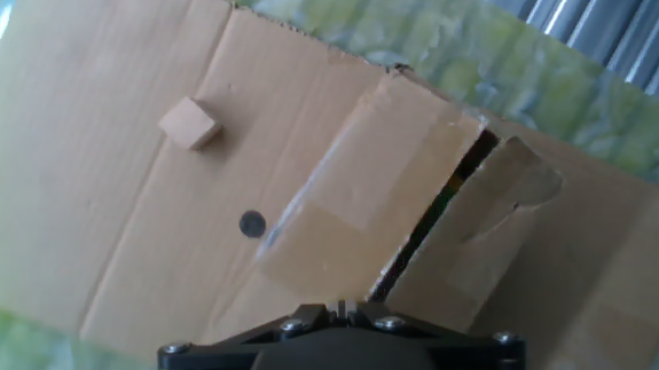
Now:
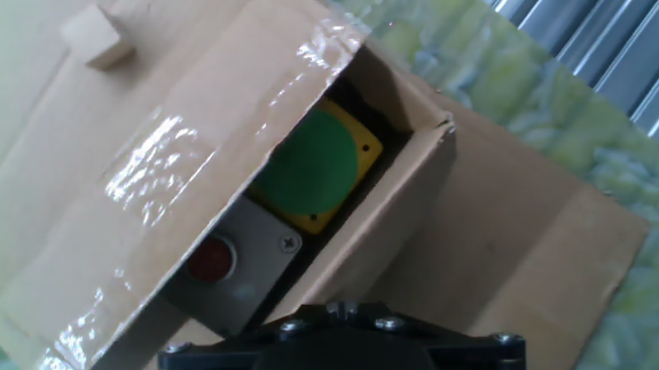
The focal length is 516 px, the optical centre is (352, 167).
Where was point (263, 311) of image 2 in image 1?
hidden
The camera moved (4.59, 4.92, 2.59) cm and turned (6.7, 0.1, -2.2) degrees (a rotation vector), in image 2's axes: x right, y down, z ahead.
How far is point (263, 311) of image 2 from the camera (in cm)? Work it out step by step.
Same point in image 1: hidden, so can't triangulate
Depth by eye ≈ 27.0 cm
